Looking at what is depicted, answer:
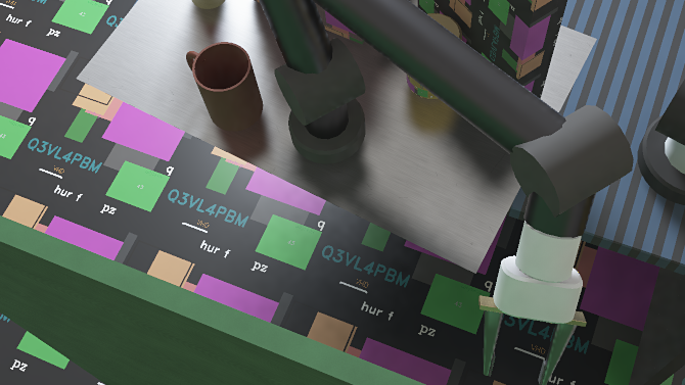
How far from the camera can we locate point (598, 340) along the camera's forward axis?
1699 mm

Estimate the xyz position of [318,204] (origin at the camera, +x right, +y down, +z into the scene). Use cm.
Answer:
(-5.4, 2.7, 186.7)

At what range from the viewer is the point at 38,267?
73.4 cm

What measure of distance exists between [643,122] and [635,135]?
25mm

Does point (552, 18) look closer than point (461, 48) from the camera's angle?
No

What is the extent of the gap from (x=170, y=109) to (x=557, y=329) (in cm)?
63.4

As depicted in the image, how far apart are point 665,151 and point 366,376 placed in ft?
2.129

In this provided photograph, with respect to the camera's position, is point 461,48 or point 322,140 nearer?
point 461,48

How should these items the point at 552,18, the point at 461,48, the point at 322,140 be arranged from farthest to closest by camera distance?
the point at 322,140 > the point at 552,18 > the point at 461,48

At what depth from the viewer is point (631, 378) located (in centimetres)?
165.3

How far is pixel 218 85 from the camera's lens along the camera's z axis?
3.965ft

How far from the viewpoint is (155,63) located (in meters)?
1.255

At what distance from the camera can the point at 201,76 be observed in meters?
1.154

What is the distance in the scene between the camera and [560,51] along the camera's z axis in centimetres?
121.5

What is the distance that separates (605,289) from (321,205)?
0.626 meters

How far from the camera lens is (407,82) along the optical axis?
1.203m

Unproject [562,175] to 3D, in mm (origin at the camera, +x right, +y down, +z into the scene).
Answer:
(208, -17, 796)

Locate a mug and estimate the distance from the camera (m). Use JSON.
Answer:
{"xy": [224, 74], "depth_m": 1.194}
